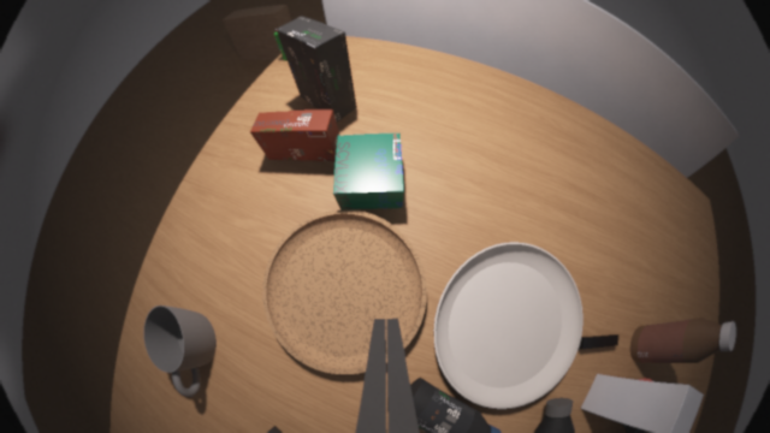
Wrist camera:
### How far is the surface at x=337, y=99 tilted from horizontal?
90 deg

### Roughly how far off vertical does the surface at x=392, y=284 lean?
90 deg

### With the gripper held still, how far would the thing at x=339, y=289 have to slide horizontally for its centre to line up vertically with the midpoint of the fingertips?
5.4 cm

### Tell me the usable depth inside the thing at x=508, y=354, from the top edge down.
1.8 cm

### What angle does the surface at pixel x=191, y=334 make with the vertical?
1 deg

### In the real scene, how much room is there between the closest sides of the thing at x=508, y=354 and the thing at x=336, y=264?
1.1 cm

